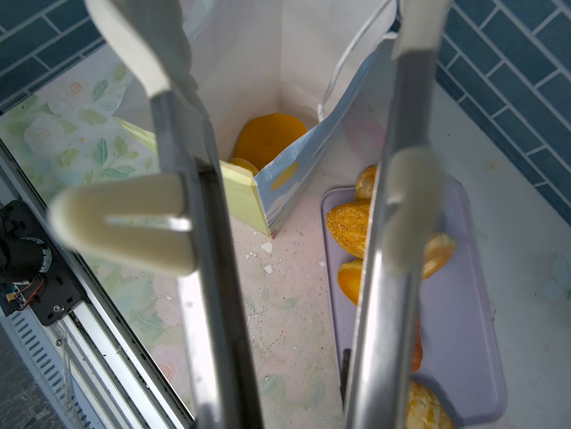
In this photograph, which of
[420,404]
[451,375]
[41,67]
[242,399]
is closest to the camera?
[242,399]

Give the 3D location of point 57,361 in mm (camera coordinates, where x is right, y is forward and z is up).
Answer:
(-360, 381, -217)

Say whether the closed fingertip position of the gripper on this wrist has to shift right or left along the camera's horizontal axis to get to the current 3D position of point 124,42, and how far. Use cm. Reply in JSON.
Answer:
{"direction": "left", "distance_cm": 4.0}

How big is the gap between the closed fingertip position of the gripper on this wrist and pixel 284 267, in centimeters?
32.6

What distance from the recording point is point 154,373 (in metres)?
0.388

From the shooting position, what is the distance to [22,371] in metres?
0.377

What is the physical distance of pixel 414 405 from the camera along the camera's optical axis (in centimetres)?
33.7

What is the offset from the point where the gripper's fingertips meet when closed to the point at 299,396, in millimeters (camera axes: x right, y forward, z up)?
(23, 287, -222)

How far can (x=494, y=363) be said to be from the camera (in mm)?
390

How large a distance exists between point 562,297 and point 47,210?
92.7 centimetres

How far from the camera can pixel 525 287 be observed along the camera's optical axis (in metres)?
0.420

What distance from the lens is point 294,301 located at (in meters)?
0.406

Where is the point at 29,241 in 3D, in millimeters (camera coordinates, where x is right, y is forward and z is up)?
(-406, 391, -40)

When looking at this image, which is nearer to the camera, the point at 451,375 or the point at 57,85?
the point at 451,375

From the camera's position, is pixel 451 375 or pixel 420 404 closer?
pixel 420 404

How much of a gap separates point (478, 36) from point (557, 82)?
0.446 ft

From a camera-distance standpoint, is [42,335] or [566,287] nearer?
[42,335]

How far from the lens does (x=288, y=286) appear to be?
16.17 inches

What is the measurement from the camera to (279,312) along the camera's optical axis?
403 millimetres

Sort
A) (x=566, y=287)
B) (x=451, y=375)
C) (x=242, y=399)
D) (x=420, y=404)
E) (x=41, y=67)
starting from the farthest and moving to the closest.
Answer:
(x=41, y=67), (x=566, y=287), (x=451, y=375), (x=420, y=404), (x=242, y=399)

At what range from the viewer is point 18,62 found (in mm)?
473

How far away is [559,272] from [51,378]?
884 millimetres

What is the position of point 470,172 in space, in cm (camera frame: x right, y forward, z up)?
(35.4, 45.6, 7.4)

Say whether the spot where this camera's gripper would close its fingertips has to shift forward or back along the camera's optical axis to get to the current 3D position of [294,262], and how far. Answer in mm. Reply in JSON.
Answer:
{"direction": "forward", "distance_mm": 326}

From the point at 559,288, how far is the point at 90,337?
822mm

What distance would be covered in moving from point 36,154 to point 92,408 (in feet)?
1.356

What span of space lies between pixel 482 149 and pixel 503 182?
70mm
